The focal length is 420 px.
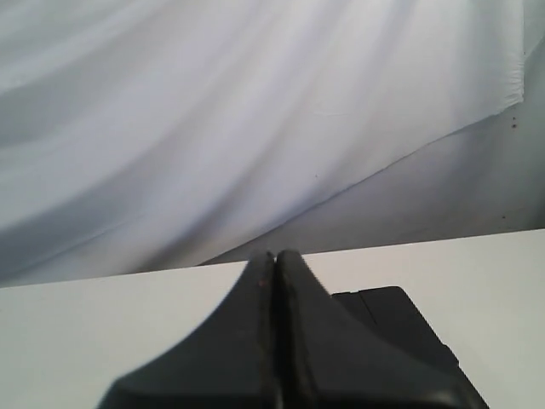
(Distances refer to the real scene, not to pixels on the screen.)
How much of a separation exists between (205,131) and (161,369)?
0.923 meters

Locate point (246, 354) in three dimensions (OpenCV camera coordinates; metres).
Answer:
(-0.004, 0.026, 0.065)

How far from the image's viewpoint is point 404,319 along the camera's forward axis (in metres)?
0.530

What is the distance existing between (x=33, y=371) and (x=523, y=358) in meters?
0.639

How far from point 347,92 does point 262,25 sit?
245 millimetres

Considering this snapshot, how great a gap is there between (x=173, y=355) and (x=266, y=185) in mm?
951

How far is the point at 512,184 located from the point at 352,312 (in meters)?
0.783

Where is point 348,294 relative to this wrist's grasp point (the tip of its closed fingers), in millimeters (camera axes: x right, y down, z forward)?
(107, 120, 468)

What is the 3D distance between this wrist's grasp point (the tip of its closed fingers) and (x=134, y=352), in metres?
0.553

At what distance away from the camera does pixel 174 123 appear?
3.109ft

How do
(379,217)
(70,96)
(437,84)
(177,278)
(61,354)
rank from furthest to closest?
(379,217), (437,84), (70,96), (177,278), (61,354)

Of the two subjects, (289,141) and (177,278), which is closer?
(177,278)

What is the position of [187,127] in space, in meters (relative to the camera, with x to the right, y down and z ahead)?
(-0.189, -0.132, 0.953)

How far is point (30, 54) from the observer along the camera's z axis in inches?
34.92

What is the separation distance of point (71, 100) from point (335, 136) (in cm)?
59.9

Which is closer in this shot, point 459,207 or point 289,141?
point 289,141

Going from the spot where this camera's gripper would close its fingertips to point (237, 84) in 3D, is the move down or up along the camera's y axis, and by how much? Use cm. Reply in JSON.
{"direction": "up", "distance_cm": 25.8}

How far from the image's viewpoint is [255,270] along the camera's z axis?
0.101 metres

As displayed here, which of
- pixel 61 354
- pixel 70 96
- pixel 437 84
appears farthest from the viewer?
pixel 437 84

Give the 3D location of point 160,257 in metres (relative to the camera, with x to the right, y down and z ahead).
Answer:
(-0.274, 0.179, 1.042)

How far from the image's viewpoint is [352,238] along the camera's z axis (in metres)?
1.103

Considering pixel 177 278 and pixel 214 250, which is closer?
pixel 177 278

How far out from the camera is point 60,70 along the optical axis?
2.950 feet

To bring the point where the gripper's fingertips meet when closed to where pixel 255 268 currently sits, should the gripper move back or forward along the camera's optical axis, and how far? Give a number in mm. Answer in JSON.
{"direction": "back", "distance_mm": 18}

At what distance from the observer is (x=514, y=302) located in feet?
2.043

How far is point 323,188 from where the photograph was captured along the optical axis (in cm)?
104.2

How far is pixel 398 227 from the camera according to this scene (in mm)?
1109
